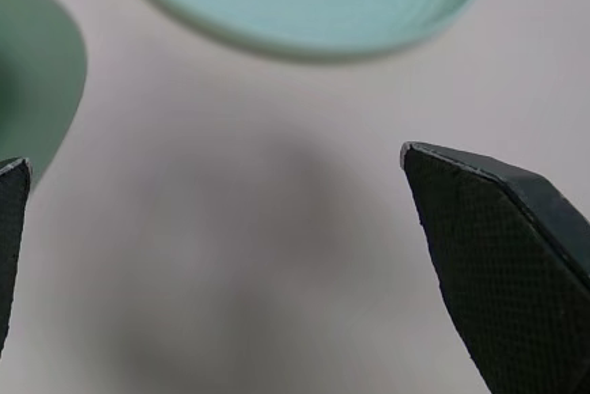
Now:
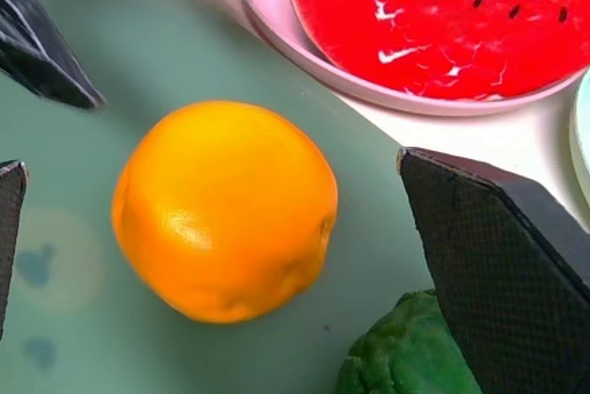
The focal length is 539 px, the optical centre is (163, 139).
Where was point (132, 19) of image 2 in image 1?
out of view
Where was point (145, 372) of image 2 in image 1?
out of view
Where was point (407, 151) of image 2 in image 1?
on the gripper
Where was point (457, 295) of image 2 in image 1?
on the gripper
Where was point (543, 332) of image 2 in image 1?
on the gripper
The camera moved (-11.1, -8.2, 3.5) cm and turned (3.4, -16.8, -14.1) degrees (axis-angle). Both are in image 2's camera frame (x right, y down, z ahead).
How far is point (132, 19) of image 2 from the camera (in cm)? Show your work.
Match in image 1: out of view, so can't triangulate
Depth by eye ~ 27.4 cm
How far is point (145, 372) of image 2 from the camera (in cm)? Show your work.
Match in image 1: out of view, so can't triangulate
Depth by eye ~ 17.1 cm
